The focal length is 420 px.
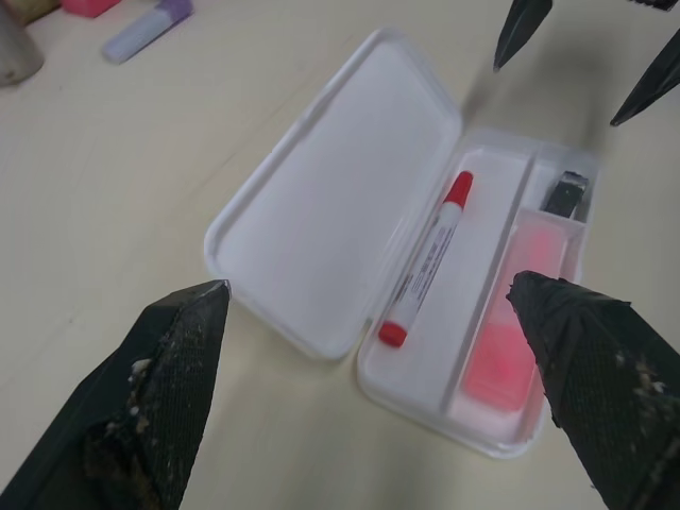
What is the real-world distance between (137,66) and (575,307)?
0.443 metres

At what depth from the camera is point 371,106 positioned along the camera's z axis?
23.4 centimetres

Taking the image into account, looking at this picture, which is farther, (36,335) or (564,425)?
(36,335)

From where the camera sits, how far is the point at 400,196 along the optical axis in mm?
244

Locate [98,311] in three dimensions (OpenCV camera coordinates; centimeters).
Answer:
(-14.0, 3.2, 24.1)

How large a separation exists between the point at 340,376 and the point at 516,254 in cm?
11.7

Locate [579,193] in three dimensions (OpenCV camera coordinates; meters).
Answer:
(0.138, -0.036, 0.239)

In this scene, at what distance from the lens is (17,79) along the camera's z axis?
393 mm

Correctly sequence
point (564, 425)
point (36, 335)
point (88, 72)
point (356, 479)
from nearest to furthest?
point (564, 425) < point (356, 479) < point (36, 335) < point (88, 72)

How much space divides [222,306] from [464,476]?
5.49 inches

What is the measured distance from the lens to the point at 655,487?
60 mm

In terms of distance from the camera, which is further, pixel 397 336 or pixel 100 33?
pixel 100 33

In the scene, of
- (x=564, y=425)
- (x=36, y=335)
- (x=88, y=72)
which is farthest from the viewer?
(x=88, y=72)

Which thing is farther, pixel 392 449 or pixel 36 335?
pixel 36 335

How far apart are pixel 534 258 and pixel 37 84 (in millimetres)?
457

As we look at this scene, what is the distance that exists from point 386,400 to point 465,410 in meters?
0.037

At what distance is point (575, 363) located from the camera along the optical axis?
7.7 cm

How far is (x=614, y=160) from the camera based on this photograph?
0.889 ft

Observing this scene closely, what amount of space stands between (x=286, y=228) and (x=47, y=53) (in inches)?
16.30

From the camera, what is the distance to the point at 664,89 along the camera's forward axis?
192mm

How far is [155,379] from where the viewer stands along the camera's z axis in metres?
0.063

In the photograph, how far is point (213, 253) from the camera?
0.538ft

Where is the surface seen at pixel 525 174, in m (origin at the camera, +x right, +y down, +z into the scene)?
(0.119, -0.053, 0.268)
